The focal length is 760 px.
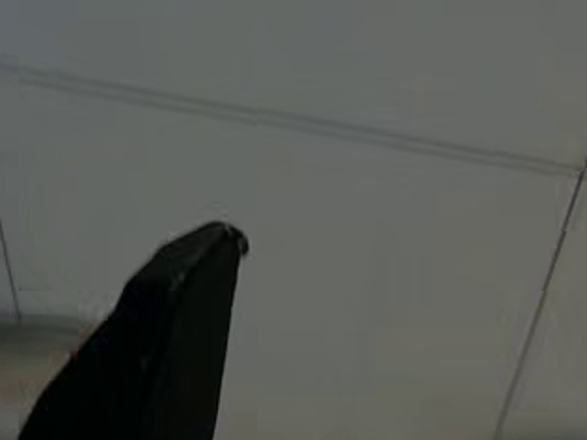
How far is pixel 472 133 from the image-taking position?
2.016ft

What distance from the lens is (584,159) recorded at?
0.605m

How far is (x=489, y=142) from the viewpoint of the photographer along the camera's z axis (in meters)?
0.616

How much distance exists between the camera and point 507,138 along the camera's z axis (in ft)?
2.004

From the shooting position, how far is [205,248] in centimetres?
9.8

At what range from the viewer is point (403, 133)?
0.630m

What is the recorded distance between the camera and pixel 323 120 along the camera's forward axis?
0.640 meters
